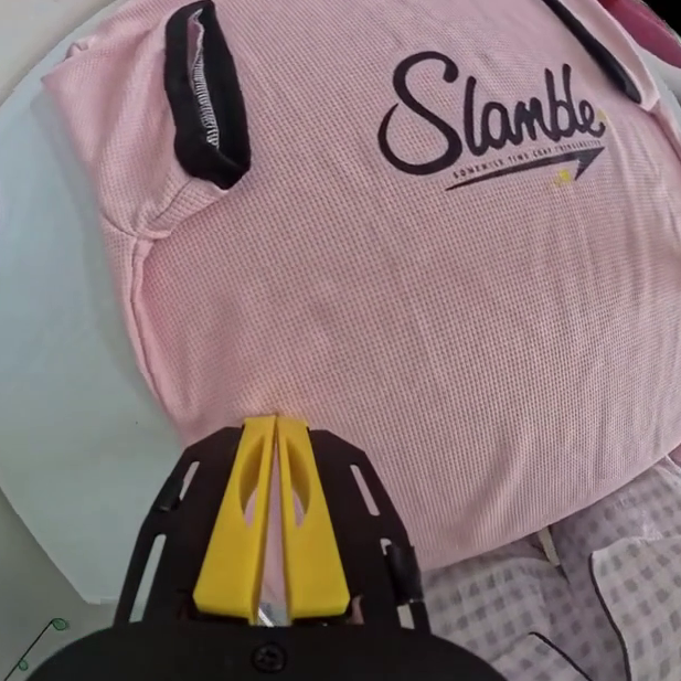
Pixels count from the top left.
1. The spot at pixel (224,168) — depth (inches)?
6.1 inches
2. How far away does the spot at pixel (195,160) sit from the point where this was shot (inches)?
6.0 inches
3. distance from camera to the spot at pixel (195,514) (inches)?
2.6 inches
